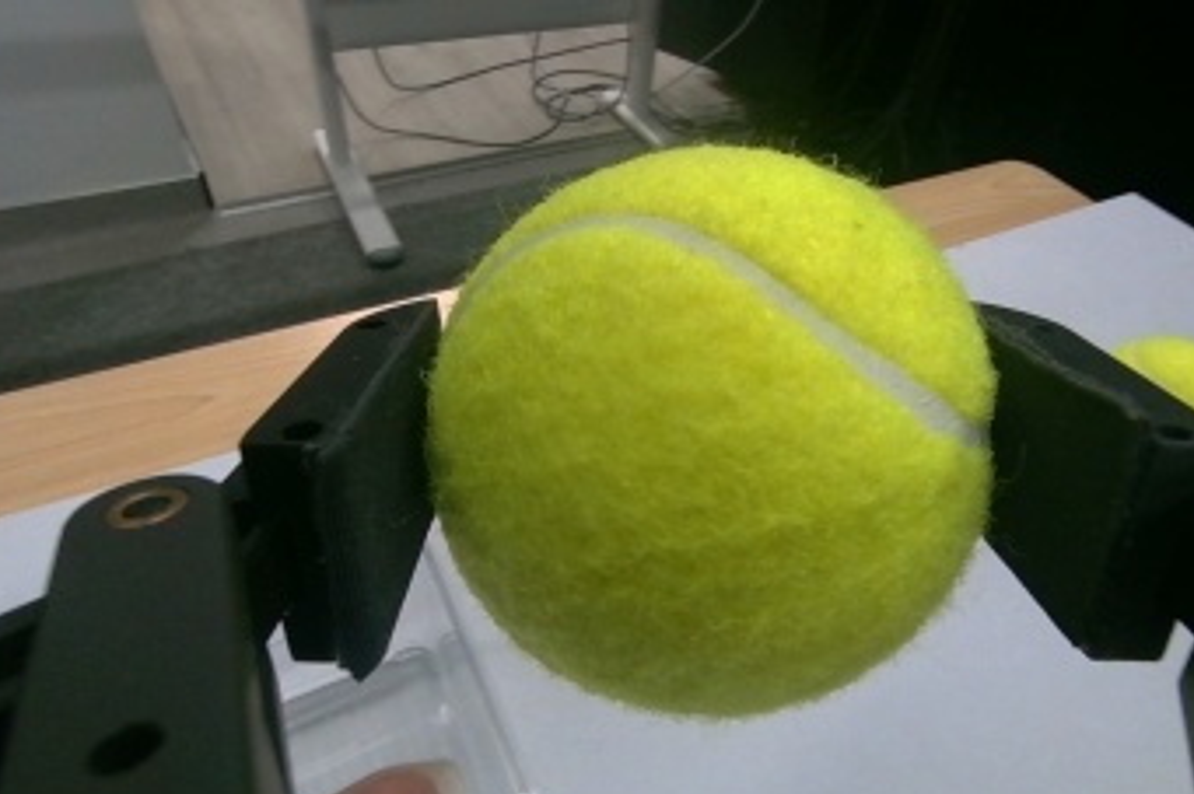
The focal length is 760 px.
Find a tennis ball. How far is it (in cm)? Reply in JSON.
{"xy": [712, 428], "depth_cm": 7.8}
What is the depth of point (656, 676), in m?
0.088
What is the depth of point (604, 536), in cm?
8.2
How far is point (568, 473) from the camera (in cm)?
8.2
